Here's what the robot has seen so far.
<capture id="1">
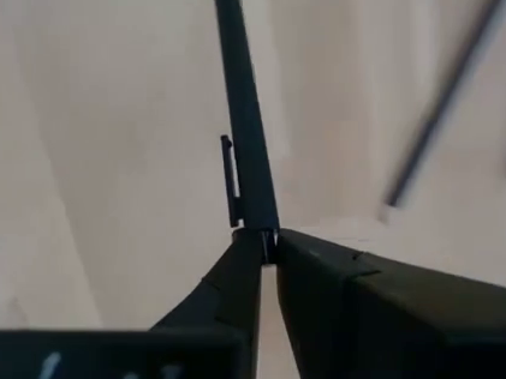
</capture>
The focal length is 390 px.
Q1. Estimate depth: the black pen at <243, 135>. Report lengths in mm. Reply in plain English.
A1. About 101 millimetres.

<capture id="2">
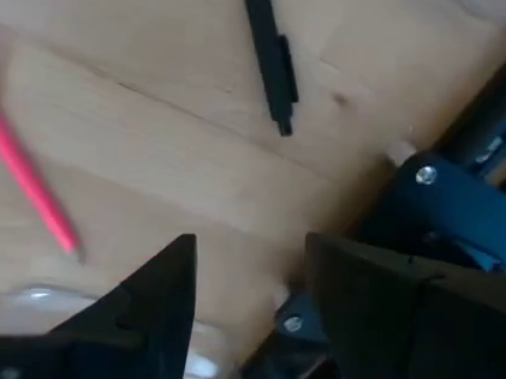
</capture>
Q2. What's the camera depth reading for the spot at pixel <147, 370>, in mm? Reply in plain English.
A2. Approximately 57 millimetres.

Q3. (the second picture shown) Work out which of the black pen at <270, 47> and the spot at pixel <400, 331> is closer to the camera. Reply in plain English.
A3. The spot at pixel <400, 331> is the nearer one.

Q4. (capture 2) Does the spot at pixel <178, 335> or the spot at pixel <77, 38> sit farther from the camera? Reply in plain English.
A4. It's the spot at pixel <77, 38>.

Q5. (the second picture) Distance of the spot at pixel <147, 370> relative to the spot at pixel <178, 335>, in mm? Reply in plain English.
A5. Around 21 millimetres.

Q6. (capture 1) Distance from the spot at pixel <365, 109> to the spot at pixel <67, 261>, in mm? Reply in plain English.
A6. roughly 206 millimetres

